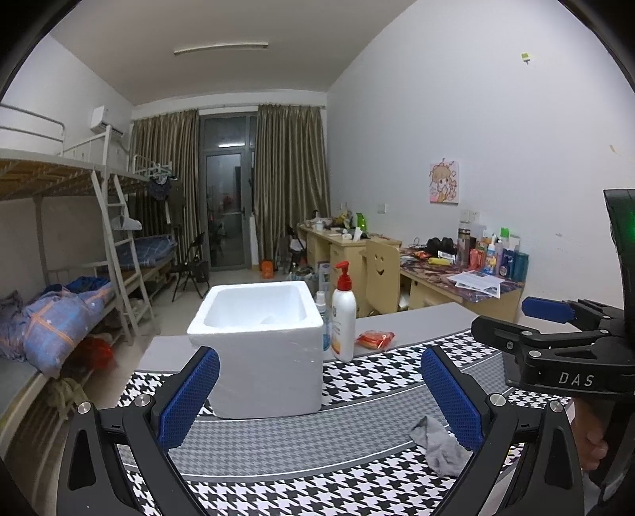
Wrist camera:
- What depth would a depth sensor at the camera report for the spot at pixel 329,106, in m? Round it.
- around 3.4 meters
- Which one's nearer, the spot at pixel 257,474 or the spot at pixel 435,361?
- the spot at pixel 435,361
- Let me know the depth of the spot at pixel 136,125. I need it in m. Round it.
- around 2.6 meters
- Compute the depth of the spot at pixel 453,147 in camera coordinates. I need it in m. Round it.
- around 1.3 meters
